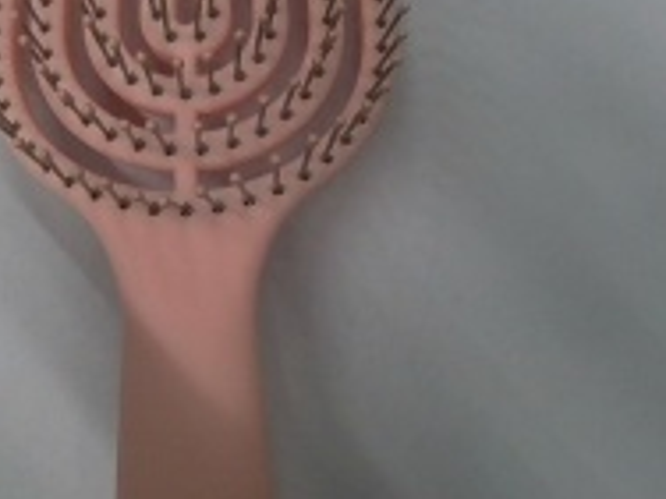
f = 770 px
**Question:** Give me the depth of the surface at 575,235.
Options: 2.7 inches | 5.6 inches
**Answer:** 5.6 inches

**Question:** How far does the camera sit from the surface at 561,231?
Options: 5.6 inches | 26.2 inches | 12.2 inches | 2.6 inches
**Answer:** 5.6 inches

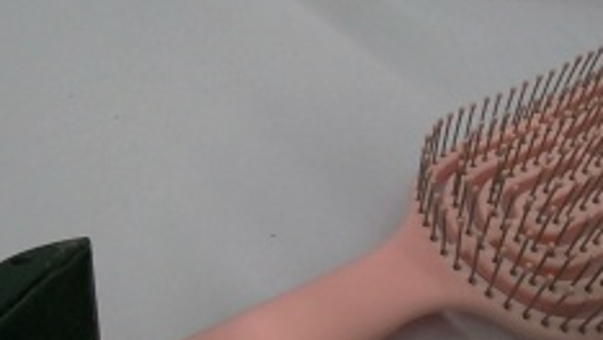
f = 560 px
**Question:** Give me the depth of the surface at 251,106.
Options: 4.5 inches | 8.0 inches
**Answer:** 8.0 inches

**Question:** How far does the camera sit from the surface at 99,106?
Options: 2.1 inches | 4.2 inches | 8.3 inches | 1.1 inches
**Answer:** 8.3 inches

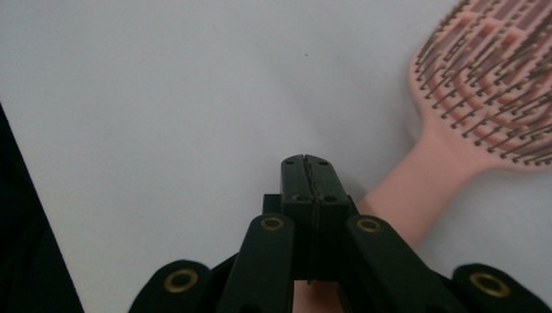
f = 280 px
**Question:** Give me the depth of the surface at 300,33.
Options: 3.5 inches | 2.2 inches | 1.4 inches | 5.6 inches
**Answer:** 5.6 inches

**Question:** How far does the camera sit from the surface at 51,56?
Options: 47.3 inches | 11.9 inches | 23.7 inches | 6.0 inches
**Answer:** 6.0 inches

